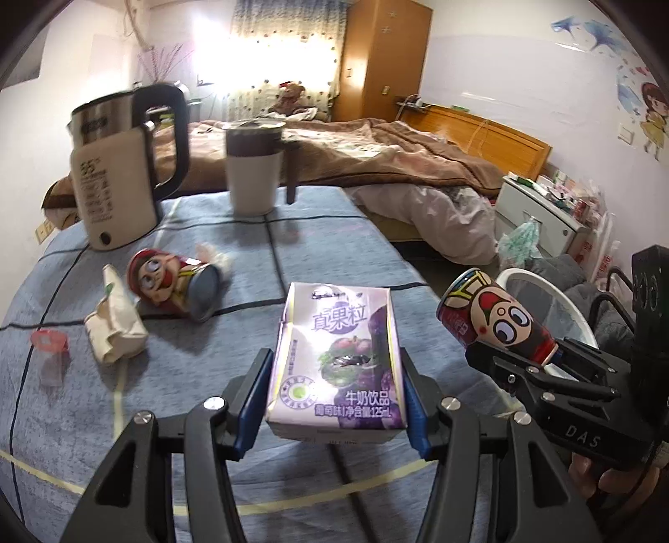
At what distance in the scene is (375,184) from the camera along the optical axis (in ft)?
2.456

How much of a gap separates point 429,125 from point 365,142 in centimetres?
77.9

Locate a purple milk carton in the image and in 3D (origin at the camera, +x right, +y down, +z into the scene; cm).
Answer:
(337, 359), at (0.3, 2.9, 9.9)

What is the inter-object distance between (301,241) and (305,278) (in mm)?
76

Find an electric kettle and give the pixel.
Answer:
[117,184]

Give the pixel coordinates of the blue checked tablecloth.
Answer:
[326,234]

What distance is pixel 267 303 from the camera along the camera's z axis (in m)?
0.232

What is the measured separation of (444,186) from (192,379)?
98.2cm

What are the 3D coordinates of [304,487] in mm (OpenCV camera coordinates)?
(-16, 122, 121)

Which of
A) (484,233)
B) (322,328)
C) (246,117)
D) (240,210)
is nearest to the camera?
(322,328)

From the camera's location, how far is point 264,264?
10.84 inches

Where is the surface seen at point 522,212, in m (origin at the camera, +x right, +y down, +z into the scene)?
(0.759, -0.296, 0.782)

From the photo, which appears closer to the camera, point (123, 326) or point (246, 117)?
point (123, 326)

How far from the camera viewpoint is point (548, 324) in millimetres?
351

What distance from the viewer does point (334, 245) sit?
321mm

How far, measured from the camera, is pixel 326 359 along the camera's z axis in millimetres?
99

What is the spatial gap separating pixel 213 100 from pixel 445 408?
300.4cm

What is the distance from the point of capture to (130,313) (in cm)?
16.1

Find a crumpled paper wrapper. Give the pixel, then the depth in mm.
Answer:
(115, 330), 134 mm

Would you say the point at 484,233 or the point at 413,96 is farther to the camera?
the point at 413,96

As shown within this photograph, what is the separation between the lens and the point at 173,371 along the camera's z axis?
16.6 centimetres

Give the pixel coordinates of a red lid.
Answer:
[50,355]

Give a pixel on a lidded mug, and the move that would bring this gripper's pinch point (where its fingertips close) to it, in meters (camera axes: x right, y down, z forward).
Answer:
(255, 167), offset (-0.102, -0.197, 0.182)
